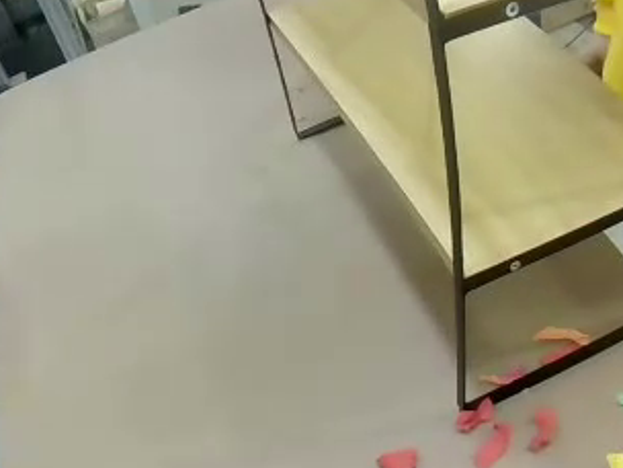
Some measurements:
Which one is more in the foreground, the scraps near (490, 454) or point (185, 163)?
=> The scraps near (490, 454)
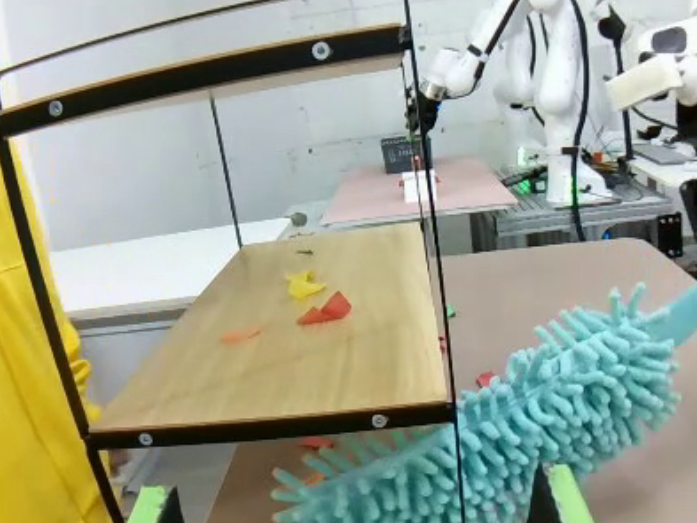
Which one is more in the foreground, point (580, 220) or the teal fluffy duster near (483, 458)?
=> The teal fluffy duster near (483, 458)
